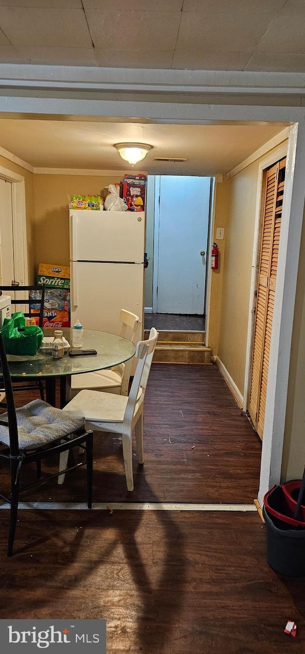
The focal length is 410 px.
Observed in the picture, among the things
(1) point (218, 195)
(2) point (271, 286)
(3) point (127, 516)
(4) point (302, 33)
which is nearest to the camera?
(4) point (302, 33)

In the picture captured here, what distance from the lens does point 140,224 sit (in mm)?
3904

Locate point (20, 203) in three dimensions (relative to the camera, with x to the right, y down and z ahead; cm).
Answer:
(-130, -122, 409)

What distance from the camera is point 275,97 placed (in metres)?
1.81

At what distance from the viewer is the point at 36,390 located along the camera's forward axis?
3.82 m

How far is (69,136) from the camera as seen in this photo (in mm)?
2959

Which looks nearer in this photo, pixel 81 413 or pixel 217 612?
pixel 217 612

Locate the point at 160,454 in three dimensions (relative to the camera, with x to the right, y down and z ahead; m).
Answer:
(0.05, 0.85, 2.76)

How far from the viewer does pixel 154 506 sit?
2209 mm

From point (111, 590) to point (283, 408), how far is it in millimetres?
1102

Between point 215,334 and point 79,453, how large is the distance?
2579 millimetres

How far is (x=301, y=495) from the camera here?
173 centimetres

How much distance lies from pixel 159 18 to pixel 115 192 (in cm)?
270

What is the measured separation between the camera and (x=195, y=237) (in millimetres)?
5887

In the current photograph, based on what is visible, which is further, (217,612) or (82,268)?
(82,268)

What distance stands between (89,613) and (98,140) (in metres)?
2.87

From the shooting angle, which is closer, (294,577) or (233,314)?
(294,577)

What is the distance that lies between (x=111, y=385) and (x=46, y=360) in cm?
61

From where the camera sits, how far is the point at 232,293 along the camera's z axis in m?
4.10

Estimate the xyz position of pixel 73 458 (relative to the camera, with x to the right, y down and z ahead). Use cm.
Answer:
(-51, 84, 265)

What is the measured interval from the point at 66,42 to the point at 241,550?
225 cm

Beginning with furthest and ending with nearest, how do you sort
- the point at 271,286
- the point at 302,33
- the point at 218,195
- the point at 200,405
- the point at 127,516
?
the point at 218,195 > the point at 200,405 > the point at 271,286 > the point at 127,516 > the point at 302,33

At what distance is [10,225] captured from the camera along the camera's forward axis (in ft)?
13.2
